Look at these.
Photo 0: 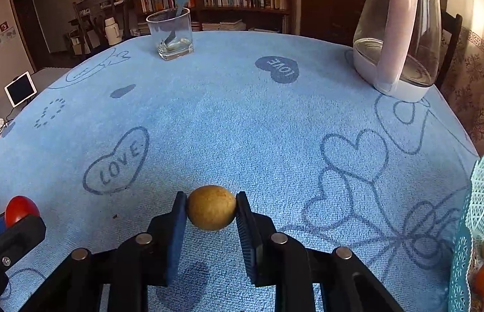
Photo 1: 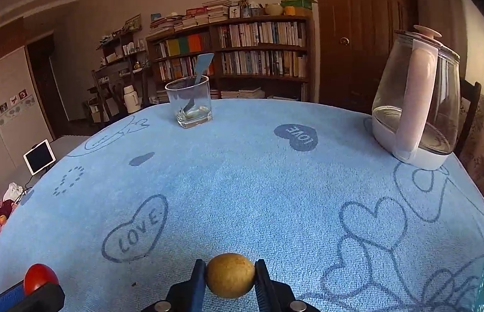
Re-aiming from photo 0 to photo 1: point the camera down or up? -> up
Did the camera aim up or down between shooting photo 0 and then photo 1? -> up
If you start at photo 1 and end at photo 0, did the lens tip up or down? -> down
